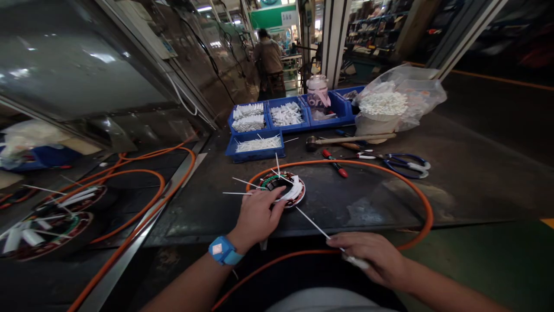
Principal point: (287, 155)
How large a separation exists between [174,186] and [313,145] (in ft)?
1.641

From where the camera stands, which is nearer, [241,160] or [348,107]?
[241,160]

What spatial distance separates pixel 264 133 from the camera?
53.4cm

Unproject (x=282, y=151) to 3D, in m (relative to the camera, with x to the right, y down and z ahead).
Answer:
(-0.018, -0.016, 0.457)

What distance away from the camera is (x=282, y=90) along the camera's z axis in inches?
111.19

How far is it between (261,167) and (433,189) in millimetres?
464

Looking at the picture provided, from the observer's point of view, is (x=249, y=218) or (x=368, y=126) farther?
(x=368, y=126)

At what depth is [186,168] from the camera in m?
0.503

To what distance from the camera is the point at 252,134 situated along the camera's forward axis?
537mm

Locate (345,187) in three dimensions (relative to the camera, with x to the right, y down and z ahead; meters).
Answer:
(0.153, 0.115, 0.359)

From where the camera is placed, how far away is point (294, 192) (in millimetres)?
297

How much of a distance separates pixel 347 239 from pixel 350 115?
516 millimetres

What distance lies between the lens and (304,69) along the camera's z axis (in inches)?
49.73

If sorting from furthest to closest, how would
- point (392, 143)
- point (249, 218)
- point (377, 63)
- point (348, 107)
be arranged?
point (377, 63), point (348, 107), point (392, 143), point (249, 218)

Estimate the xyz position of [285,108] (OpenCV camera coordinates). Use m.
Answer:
(-0.011, -0.289, 0.630)

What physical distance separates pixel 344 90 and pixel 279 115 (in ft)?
1.174

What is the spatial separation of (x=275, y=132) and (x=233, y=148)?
0.178 meters

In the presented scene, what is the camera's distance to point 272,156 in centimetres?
46.1

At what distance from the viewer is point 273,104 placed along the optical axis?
0.666 meters

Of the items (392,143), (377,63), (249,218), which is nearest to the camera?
(249,218)

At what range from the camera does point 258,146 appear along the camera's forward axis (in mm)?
484

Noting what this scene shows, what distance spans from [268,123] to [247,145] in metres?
0.147

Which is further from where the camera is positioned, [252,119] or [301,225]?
[252,119]
